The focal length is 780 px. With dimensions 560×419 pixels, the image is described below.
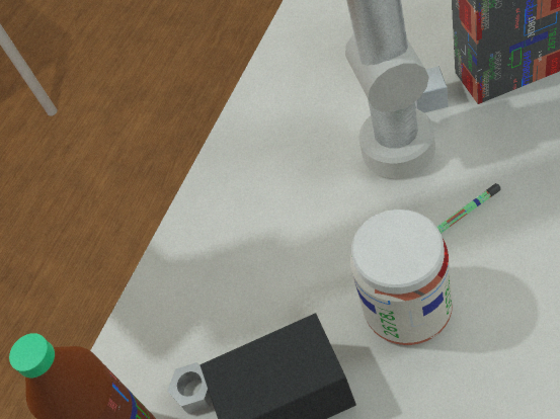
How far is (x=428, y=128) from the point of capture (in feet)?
2.729

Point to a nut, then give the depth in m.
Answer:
(180, 384), 0.751 m

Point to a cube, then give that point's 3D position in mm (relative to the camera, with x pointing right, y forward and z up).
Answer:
(433, 92), at (170, 864, 130)

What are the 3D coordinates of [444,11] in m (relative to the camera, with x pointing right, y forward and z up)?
(0.205, 0.975, 0.248)

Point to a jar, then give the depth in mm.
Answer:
(402, 276), 651 mm

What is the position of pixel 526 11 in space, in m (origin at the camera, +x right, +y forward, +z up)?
(0.249, 0.791, 0.201)

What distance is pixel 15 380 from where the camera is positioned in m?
1.631

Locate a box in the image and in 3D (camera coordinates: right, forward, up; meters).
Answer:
[276, 386], at (-0.003, 0.670, -0.151)

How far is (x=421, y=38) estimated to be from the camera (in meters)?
0.956

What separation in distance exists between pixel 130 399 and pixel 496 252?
14.79 inches

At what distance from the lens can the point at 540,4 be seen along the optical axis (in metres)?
0.790

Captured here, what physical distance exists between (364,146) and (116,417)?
38.1cm

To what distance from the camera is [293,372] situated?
2.212ft

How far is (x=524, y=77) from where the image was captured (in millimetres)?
869

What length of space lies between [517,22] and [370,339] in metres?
0.356

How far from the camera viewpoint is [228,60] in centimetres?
204.3

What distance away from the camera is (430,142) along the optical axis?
0.825 meters

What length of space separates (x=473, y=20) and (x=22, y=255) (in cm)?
133.8
